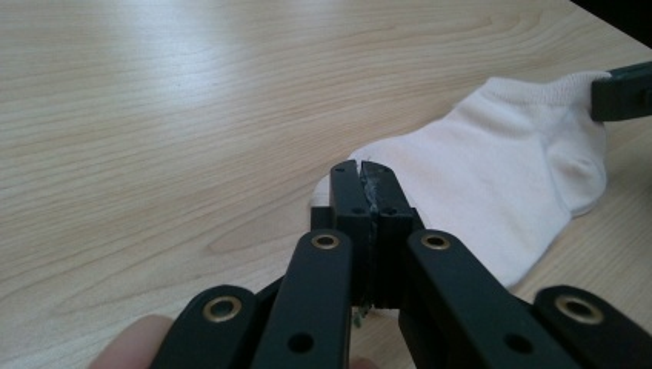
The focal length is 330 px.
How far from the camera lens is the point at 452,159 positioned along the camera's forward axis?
17.5cm

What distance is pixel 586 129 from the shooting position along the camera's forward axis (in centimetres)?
18.9

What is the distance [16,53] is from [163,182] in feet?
0.373

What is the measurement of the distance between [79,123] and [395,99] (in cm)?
17.5

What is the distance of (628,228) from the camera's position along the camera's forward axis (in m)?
0.193

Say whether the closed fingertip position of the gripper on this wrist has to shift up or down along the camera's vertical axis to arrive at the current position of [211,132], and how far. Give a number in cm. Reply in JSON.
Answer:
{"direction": "up", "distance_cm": 2.8}

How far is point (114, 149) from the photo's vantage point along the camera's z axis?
14.8 cm

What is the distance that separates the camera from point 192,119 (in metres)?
0.170

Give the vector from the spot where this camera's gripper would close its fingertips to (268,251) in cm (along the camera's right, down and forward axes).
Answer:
(-3.3, 2.5, 2.4)

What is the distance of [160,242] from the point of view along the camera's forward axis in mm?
128

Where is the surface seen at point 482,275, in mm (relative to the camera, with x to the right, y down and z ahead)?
(29, 17, 62)

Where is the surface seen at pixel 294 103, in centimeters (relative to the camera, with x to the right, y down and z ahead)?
(-1.8, -4.7, 19.4)

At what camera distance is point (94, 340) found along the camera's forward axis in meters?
0.104

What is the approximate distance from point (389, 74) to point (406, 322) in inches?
7.62

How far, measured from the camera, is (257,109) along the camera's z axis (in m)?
0.184

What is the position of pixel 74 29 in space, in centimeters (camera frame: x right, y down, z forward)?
(-14.5, -8.9, 19.1)

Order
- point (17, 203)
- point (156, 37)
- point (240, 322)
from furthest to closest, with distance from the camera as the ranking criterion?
point (156, 37), point (17, 203), point (240, 322)

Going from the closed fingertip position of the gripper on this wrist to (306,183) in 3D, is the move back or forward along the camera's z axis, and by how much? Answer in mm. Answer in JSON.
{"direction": "forward", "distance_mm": 49}

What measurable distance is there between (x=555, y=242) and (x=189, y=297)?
178 mm

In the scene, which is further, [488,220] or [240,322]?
[488,220]

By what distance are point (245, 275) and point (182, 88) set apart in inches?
4.45

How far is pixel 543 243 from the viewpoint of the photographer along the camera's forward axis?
158 mm

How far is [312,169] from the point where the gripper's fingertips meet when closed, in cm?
5.8

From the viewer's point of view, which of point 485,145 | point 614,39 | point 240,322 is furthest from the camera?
point 614,39

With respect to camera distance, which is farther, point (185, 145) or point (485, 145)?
point (485, 145)

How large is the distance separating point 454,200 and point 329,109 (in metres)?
0.088

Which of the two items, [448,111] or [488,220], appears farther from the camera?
[448,111]
